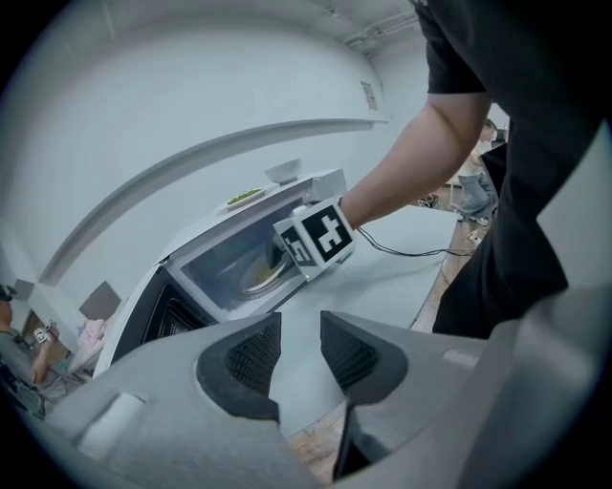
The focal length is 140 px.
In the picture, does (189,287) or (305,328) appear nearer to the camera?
(189,287)

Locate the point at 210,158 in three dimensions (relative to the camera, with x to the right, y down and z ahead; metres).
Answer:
(-0.793, -0.724, 1.011)

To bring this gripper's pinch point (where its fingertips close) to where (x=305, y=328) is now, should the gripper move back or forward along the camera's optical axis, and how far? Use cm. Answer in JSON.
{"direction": "forward", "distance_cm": 18.5}

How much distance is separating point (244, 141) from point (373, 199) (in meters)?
1.441

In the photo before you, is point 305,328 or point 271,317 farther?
point 305,328

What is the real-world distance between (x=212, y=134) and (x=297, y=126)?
3.103ft

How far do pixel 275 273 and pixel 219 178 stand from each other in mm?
1180

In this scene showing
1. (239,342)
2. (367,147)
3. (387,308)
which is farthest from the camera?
(367,147)

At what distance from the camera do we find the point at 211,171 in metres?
1.052

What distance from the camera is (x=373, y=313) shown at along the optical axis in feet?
0.886

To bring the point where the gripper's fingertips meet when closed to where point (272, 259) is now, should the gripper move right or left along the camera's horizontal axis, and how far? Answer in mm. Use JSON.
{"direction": "left", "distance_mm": 72}

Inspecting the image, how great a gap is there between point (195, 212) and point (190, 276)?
113.7cm

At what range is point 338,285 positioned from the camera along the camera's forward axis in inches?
14.44

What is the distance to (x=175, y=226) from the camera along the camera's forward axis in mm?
983

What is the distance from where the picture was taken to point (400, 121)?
222.2 centimetres

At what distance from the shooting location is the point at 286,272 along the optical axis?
0.388m

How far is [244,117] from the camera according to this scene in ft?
3.155

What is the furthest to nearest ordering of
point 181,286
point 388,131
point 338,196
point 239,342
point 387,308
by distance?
point 388,131 > point 338,196 > point 387,308 > point 181,286 > point 239,342

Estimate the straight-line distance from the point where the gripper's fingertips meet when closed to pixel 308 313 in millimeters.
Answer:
244

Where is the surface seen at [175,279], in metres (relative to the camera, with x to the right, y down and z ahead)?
(-0.215, 0.062, 0.192)

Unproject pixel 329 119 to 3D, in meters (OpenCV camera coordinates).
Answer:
(0.328, -1.569, 1.508)

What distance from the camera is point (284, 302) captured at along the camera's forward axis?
14.67 inches

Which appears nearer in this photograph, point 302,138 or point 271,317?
point 271,317

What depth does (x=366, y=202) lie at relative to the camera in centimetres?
19.4

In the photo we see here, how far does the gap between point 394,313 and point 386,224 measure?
36.6 centimetres

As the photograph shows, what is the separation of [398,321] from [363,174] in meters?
2.600

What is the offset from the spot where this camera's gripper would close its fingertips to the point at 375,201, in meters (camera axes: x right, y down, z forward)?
(0.093, -0.112, 0.077)
